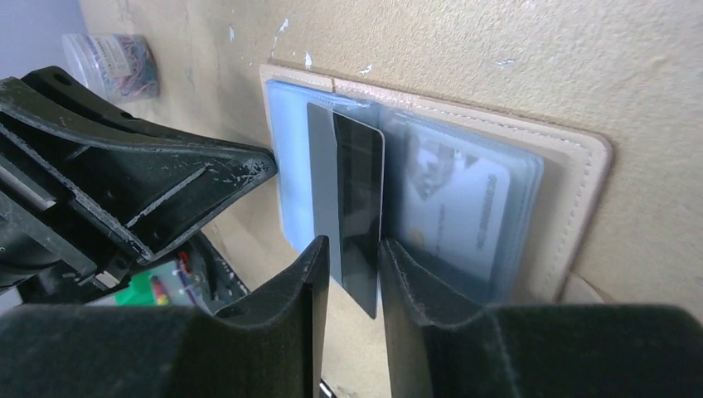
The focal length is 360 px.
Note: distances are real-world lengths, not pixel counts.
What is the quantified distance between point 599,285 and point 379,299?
0.098 meters

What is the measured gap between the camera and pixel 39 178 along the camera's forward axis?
6.04 inches

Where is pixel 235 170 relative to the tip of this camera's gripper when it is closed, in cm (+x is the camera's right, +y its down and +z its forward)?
(-6.3, -3.3, 3.9)

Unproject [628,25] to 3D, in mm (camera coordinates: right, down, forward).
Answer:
(58, -39, 77)

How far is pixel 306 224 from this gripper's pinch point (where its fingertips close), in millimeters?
49

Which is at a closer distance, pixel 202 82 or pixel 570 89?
pixel 570 89

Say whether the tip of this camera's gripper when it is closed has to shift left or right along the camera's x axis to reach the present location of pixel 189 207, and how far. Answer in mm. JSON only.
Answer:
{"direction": "left", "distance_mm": 88}

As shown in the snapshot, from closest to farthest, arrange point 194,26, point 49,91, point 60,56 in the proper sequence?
point 49,91 < point 194,26 < point 60,56

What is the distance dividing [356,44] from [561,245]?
0.099 meters

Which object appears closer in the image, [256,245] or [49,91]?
[49,91]

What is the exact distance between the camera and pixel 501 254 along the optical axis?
0.111 meters

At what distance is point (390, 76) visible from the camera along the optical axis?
129 millimetres

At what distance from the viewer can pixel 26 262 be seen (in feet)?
0.584

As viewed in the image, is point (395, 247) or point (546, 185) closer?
point (546, 185)

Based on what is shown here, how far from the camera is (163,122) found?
35.5cm

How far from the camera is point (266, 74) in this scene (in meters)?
0.186

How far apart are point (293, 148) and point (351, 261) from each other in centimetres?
6.1

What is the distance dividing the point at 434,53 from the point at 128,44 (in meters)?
0.302

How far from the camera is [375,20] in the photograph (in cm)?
12.5

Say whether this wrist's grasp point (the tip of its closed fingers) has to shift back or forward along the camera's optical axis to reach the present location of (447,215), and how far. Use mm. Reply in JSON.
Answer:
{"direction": "back", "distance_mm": 28}

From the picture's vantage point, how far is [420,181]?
0.126 meters

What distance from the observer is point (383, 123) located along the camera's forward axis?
134 mm

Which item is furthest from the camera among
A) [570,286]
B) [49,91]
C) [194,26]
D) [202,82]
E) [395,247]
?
[202,82]

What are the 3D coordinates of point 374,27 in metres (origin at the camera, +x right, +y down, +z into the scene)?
(0.006, -0.063, 0.127)

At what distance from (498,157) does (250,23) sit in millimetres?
148

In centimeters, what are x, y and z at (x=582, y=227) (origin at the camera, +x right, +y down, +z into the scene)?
(6.1, 0.6, 9.8)

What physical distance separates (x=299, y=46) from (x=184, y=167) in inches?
3.27
